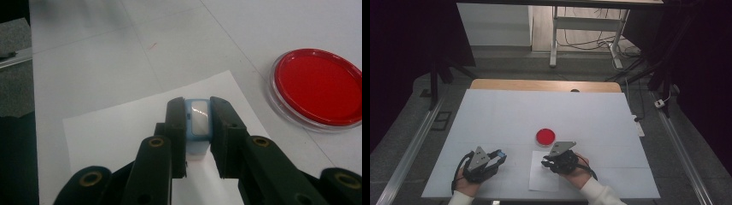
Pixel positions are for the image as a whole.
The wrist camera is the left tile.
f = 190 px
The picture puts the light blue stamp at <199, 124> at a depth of 92 millimeters.
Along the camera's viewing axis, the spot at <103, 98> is 163 millimeters out.
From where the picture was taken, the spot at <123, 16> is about 217 millimeters away.
